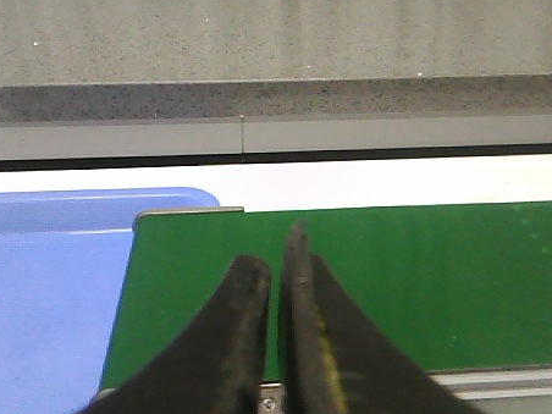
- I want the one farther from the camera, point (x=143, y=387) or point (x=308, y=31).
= point (x=308, y=31)
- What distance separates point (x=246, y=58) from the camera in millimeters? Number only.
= 616
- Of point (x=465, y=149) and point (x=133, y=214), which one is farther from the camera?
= point (x=465, y=149)
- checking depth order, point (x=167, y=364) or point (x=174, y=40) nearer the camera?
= point (x=167, y=364)
